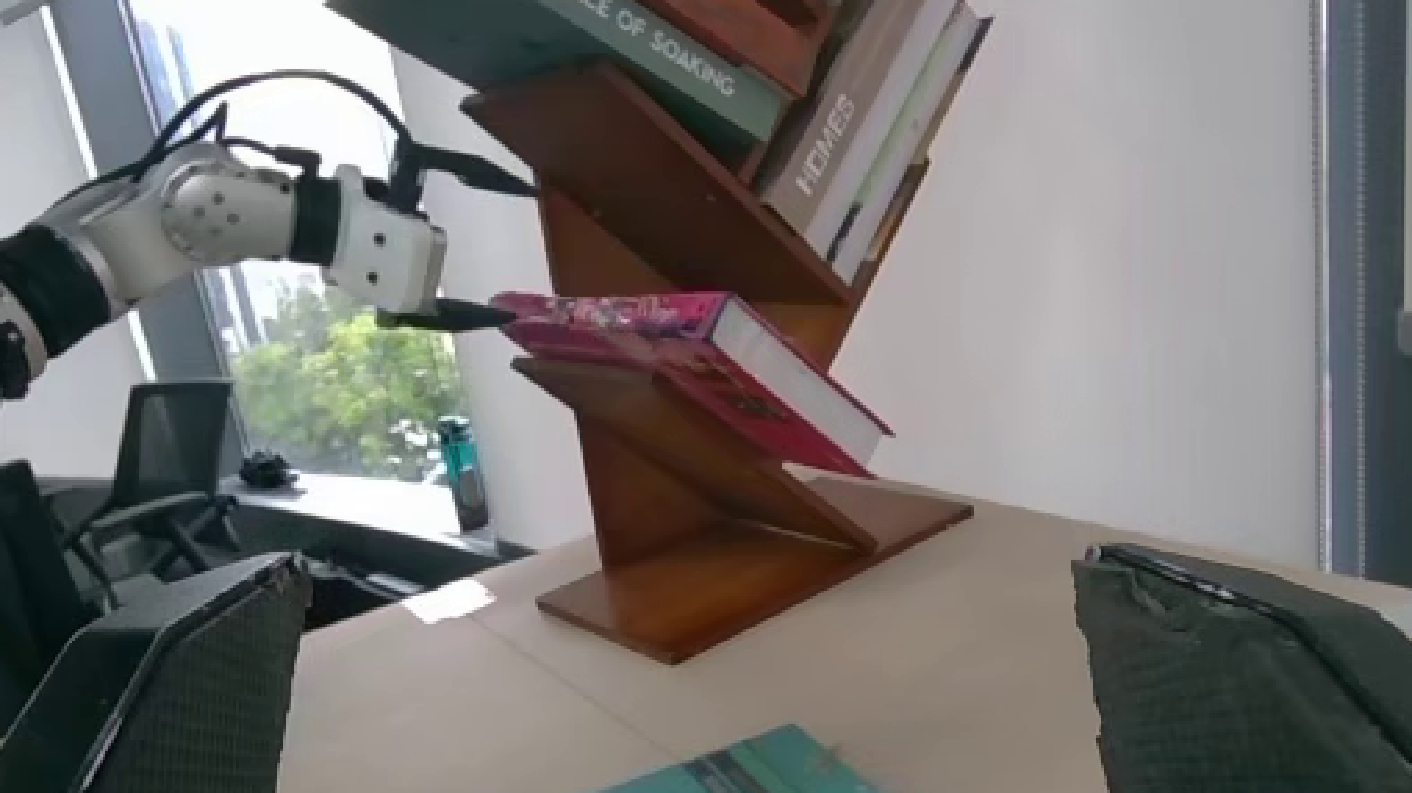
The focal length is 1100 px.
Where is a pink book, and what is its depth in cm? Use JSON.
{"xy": [711, 347], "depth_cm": 55.6}
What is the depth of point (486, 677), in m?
0.706
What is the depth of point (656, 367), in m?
0.616
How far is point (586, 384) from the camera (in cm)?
70.2
